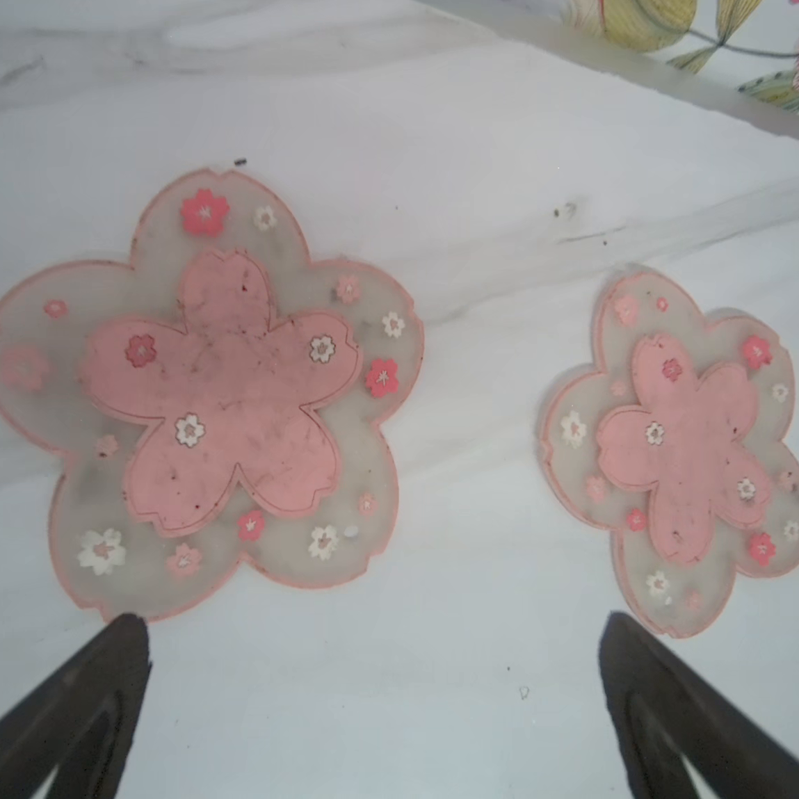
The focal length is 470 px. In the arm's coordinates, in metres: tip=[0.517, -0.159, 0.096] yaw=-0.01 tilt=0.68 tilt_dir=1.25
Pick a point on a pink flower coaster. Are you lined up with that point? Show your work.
Pink flower coaster: at (211, 368)
Where the gripper would land, going straight down: (316, 566)
Error right in the picture ≈ -0.041 m
Error up in the picture ≈ 0.068 m
Picture right, in the arm's axes = (cos(yaw), sin(yaw)) = (cos(-0.01), sin(-0.01)) = (1.000, -0.010)
Picture up, in the arm's axes = (-sin(yaw), cos(yaw)) = (0.010, 1.000)
Move = error right × picture right + error up × picture up = -0.041 × (1.000, -0.010) + 0.068 × (0.010, 1.000) = (-0.040, 0.068) m
Goal = tip + move = (0.517, -0.159) + (-0.040, 0.068) = (0.477, -0.091) m
Length of the move = √((-0.040)² + 0.068²) = 0.079 m
Lined up (within 0.02 m)? 0.079 ≥ 0.02, so no
